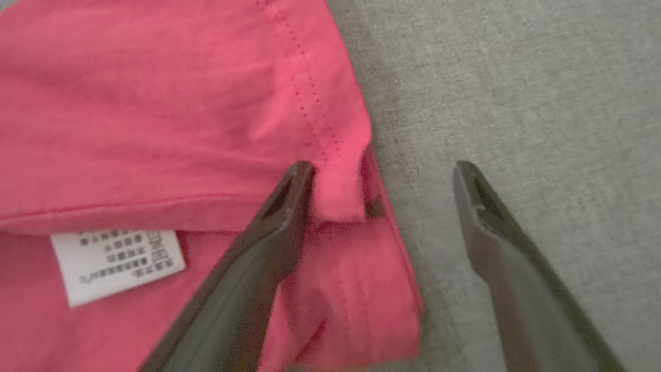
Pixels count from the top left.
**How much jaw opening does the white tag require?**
0.6 inches.

